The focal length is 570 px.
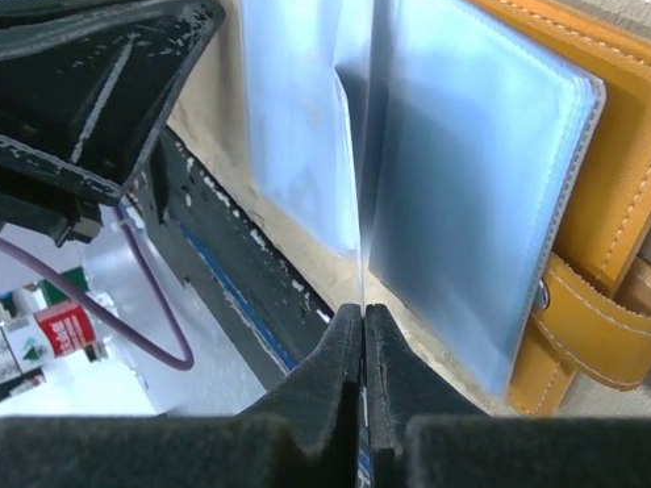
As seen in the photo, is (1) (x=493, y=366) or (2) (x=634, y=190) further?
(1) (x=493, y=366)

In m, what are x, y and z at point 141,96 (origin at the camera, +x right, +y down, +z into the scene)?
(-0.069, -0.056, 0.223)

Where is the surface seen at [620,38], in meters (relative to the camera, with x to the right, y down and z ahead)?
(0.051, -0.036, 0.096)

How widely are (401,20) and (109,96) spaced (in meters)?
0.126

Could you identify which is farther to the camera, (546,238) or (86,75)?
(86,75)

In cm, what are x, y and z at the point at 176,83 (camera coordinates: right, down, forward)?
(-5.7, -6.2, 22.6)

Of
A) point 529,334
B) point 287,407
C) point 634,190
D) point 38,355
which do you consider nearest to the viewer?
point 287,407

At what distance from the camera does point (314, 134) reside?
7.09 inches

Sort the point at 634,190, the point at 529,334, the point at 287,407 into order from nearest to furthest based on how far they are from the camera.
1. the point at 287,407
2. the point at 634,190
3. the point at 529,334

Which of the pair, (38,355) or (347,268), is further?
(38,355)

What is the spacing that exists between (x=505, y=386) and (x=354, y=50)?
95 mm

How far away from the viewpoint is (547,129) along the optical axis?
0.340 ft

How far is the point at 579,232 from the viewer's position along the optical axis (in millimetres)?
115

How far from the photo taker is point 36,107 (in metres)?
0.206

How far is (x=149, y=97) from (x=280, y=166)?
0.201 ft

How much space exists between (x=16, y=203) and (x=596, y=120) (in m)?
0.187

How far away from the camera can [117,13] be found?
0.205 meters

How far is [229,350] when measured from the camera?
387 millimetres

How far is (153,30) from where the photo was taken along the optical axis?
0.213 metres

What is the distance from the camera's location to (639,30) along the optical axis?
9.9 centimetres

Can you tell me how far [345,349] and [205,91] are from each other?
20.4cm

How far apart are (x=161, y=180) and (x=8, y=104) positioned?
0.173 metres

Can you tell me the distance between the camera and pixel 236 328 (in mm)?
355
